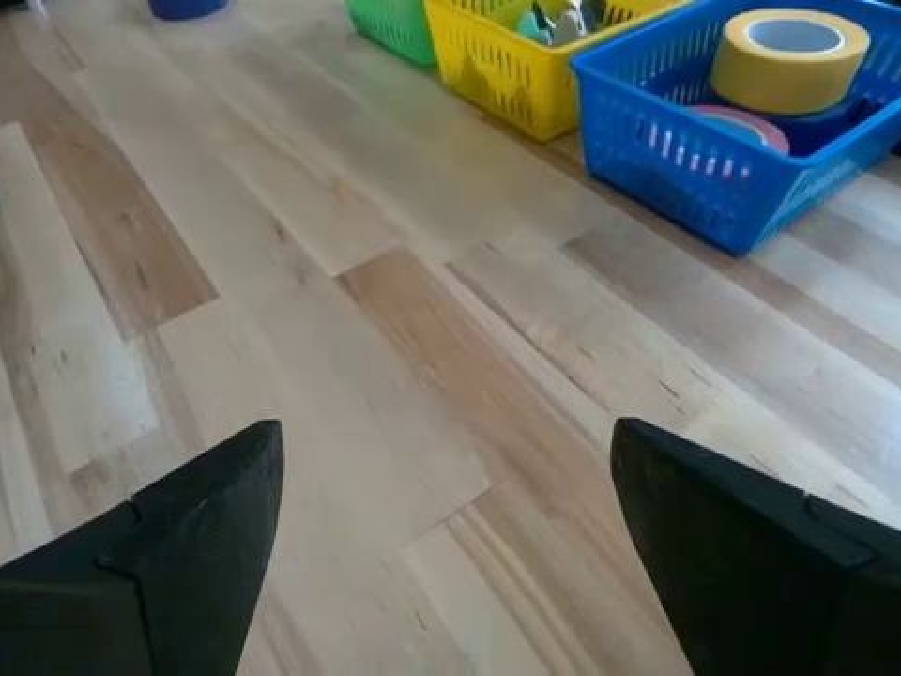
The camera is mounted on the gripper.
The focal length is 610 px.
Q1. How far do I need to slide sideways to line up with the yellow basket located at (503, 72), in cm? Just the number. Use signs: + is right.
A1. 4.3

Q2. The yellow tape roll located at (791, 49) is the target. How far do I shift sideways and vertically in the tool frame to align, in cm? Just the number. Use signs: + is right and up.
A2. (17.6, 8.4)

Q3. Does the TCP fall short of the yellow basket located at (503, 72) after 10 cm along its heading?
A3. Yep

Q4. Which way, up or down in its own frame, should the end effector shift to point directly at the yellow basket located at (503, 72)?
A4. up

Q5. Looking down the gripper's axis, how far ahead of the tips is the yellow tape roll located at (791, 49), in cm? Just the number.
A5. 22.2

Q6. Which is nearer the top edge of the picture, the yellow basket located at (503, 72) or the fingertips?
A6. The yellow basket located at (503, 72)

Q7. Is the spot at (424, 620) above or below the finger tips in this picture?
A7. Below

